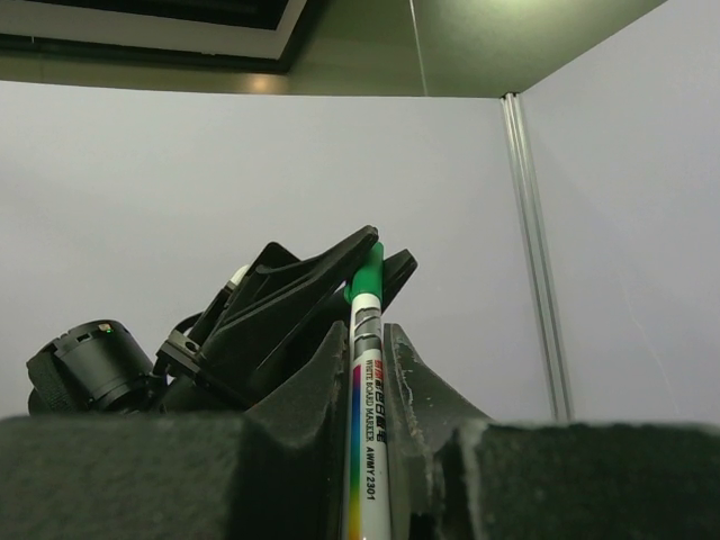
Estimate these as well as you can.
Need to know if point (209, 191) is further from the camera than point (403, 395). Yes
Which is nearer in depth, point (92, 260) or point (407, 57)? Point (92, 260)
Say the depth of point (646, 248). Roughly 717 millimetres
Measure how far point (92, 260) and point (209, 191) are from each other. Roughly 182 millimetres
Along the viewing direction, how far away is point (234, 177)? Roughly 733 millimetres
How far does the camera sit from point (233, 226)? Roughly 722 millimetres
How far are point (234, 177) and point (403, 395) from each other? Roughly 692 millimetres
